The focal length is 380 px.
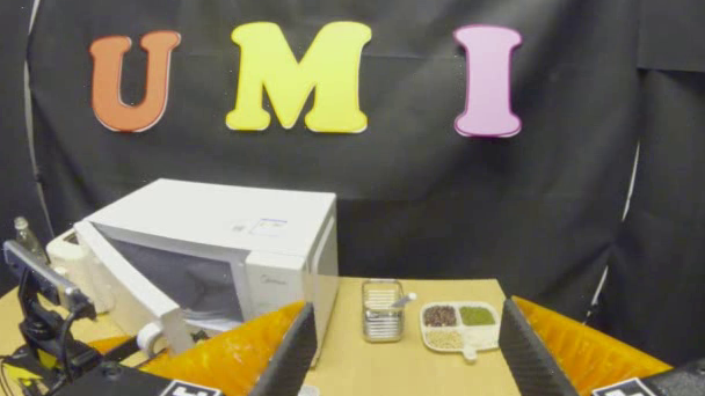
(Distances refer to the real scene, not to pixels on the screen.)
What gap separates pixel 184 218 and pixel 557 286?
0.99 metres

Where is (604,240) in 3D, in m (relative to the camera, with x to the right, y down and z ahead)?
(0.718, 0.159, 0.891)

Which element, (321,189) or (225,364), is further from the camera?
(321,189)

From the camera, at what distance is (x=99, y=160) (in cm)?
91.4

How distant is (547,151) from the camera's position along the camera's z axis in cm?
83.9

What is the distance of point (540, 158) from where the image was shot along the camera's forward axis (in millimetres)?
847

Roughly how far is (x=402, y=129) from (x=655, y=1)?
2.682ft

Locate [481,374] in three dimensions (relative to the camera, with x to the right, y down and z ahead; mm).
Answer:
(209, 351, 543)

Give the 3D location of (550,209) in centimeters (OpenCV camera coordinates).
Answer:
(51.6, 4.3, 88.2)

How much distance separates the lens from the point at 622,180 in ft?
2.71

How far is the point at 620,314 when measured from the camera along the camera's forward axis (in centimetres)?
83.2

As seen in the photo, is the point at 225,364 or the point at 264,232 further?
the point at 264,232

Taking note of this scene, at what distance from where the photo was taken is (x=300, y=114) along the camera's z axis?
894 millimetres

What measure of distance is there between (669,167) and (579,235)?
0.34 m

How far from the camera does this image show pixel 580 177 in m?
0.84

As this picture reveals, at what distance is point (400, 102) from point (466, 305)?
0.55 metres

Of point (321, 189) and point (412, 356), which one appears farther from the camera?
point (321, 189)

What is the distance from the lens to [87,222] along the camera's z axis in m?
0.54

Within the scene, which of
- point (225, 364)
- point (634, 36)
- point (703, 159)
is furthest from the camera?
point (634, 36)

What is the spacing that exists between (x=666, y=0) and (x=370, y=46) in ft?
2.67

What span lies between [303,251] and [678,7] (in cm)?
104.6

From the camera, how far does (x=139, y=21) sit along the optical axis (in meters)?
0.79

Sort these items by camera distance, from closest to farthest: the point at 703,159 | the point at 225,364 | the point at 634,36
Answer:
1. the point at 225,364
2. the point at 703,159
3. the point at 634,36
